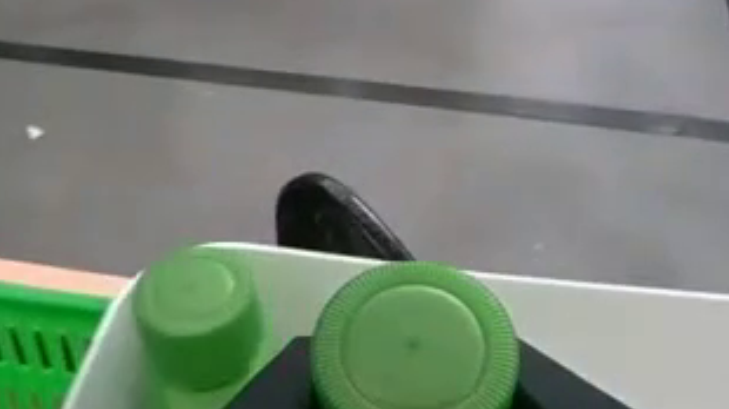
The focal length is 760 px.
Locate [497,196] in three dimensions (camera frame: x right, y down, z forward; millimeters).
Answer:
(267, -15, 1551)

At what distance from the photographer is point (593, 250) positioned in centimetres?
145.0

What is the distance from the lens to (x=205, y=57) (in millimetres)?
1877

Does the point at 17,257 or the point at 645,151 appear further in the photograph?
the point at 645,151

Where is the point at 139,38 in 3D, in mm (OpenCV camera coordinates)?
(-571, -420, 1931)

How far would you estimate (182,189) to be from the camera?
1537mm

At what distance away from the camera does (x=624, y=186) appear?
1580mm

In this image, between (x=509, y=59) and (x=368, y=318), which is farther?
(x=509, y=59)

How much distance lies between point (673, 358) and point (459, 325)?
0.105 m

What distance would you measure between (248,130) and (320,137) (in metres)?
0.163

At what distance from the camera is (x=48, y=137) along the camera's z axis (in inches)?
64.69

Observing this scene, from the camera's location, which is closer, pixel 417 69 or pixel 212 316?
pixel 212 316

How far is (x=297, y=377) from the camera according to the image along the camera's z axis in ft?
0.290

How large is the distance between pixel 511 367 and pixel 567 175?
5.162ft

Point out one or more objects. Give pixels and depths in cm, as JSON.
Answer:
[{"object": "small green screw-capped bottle", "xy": [415, 407], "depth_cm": 7.7}]

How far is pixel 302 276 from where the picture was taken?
169 mm

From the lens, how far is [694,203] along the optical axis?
5.091ft

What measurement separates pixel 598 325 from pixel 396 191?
1384mm
